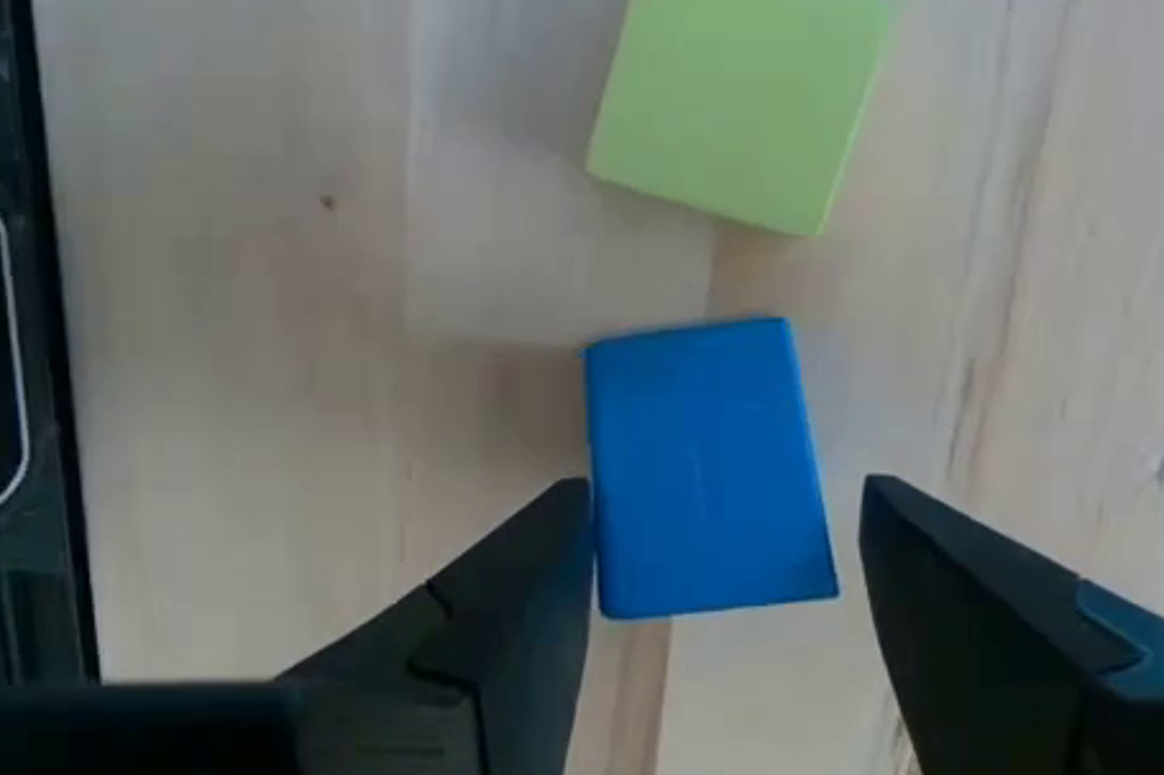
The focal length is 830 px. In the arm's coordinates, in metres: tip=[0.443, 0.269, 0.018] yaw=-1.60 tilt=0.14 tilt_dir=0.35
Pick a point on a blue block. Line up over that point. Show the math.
Blue block: pixel (702, 464)
Going straight down, the gripper lands at: (739, 510)
Error right in the picture: about -0.005 m
Error up in the picture: about 0.007 m
Picture right, in the arm's axes = (cos(yaw), sin(yaw)) = (cos(-1.60), sin(-1.60)) = (-0.029, -1.000)
Picture up, in the arm's axes = (-sin(yaw), cos(yaw)) = (1.000, -0.029)
Move = error right * picture right + error up * picture up = -0.005 * (-0.029, -1.000) + 0.007 * (1.000, -0.029) = (0.007, 0.005) m
Target = tip + move = (0.443, 0.269) + (0.007, 0.005) = (0.450, 0.274) m
Distance to move = sqrt(0.007^2 + 0.005^2) = 0.009 m
Already lined up (within 0.02 m)? 0.009 < 0.02, so yes
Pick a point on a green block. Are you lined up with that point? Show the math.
Green block: pixel (743, 85)
Going straight down, the gripper lands at: (739, 510)
Error right in the picture: about -0.001 m
Error up in the picture: about 0.054 m
Picture right, in the arm's axes = (cos(yaw), sin(yaw)) = (cos(-1.60), sin(-1.60)) = (-0.029, -1.000)
Picture up, in the arm's axes = (-sin(yaw), cos(yaw)) = (1.000, -0.029)
Move = error right * picture right + error up * picture up = -0.001 * (-0.029, -1.000) + 0.054 * (1.000, -0.029) = (0.054, -0.001) m
Target = tip + move = (0.443, 0.269) + (0.054, -0.001) = (0.497, 0.268) m
Distance to move = sqrt(0.054^2 + (-0.001)^2) = 0.054 m
Lined up (within 0.02 m)? 0.054 >= 0.02, so no
